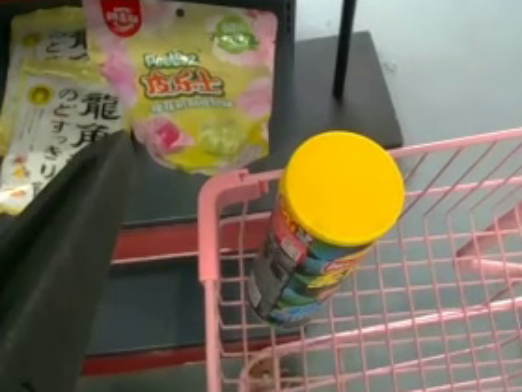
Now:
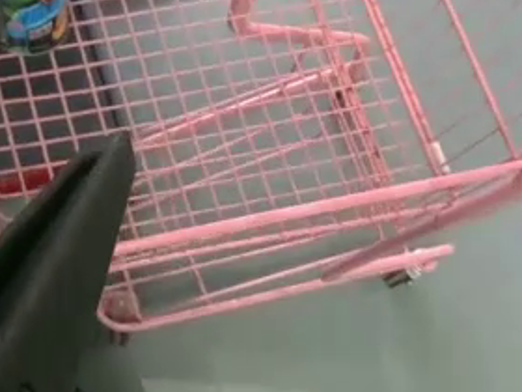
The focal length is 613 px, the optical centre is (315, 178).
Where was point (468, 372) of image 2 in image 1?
out of view
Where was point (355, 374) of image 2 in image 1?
out of view
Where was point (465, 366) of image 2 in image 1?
out of view
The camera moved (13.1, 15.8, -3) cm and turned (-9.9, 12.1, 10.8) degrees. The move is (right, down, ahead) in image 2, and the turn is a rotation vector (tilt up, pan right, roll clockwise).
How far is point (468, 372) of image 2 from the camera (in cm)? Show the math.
In image 1: out of view, so can't triangulate
Depth ≈ 115.1 cm
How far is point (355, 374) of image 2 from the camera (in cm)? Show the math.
In image 1: out of view, so can't triangulate
Depth ≈ 110.4 cm
